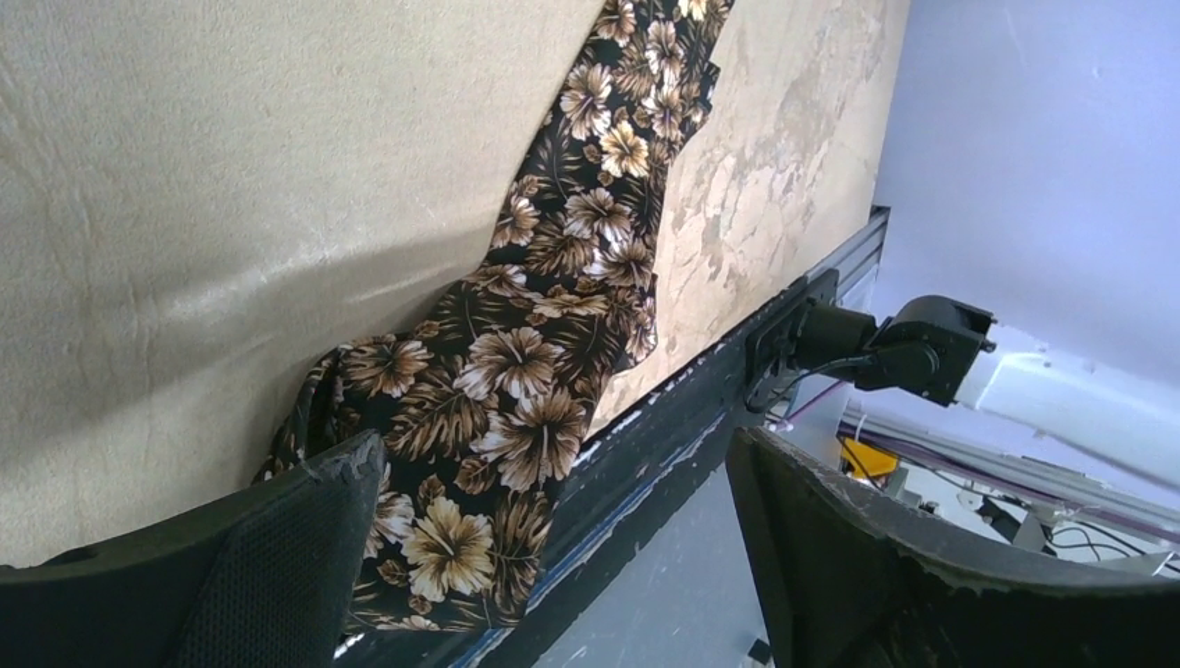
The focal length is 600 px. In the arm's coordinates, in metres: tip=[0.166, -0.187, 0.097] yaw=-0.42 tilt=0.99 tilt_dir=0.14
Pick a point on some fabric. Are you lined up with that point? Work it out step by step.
Fabric: pixel (477, 388)
Where the gripper would land, going straight down: (523, 422)
Error right in the picture ≈ 0.000 m
Error up in the picture ≈ 0.004 m
Picture right, in the arm's axes = (cos(yaw), sin(yaw)) = (cos(-0.42), sin(-0.42)) = (0.913, -0.408)
Picture up, in the arm's axes = (-sin(yaw), cos(yaw)) = (0.408, 0.913)
Move = error right × picture right + error up × picture up = 0.000 × (0.913, -0.408) + 0.004 × (0.408, 0.913) = (0.002, 0.004) m
Goal = tip + move = (0.166, -0.187) + (0.002, 0.004) = (0.168, -0.183) m
Distance to move = √(0.002² + 0.004²) = 0.004 m
Lined up (within 0.02 m)? 0.004 < 0.02, so yes
